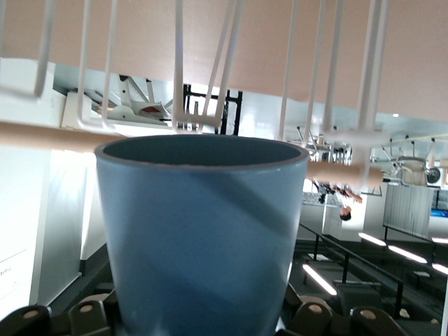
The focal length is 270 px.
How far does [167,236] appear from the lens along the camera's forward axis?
80 millimetres

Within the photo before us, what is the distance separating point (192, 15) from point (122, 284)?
30.6 centimetres

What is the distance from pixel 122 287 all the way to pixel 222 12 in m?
0.296

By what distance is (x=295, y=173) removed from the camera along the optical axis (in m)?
0.087

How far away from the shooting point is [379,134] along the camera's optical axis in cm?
14.3

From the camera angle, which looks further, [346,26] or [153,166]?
[346,26]

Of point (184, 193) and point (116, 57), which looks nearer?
point (184, 193)

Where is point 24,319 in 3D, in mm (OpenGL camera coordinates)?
(-74, -54, -99)

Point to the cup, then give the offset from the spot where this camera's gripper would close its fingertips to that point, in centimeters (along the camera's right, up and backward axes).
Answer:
[199, 230], offset (0.3, 4.5, 8.6)

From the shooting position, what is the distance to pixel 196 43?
0.381 metres

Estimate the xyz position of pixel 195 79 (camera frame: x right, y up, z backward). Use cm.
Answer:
(-6.2, 18.5, -54.6)

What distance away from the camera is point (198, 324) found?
0.087m

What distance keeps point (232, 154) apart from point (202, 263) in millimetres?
68

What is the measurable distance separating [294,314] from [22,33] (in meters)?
0.512

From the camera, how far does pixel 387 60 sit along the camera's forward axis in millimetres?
371

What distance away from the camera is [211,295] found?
0.279 feet

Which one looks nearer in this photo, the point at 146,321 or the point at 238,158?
the point at 146,321

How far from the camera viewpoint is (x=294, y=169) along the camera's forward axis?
3.39 inches
